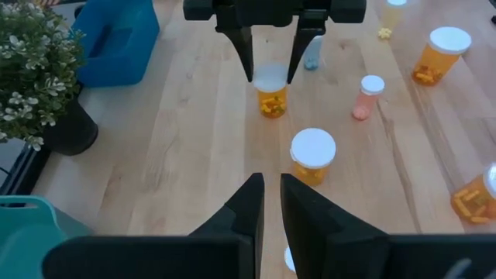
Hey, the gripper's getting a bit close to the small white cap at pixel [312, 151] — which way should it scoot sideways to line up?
right
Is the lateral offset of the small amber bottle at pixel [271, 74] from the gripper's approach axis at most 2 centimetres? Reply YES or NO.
NO.
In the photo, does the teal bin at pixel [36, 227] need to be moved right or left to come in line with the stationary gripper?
right
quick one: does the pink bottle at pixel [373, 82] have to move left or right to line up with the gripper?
left
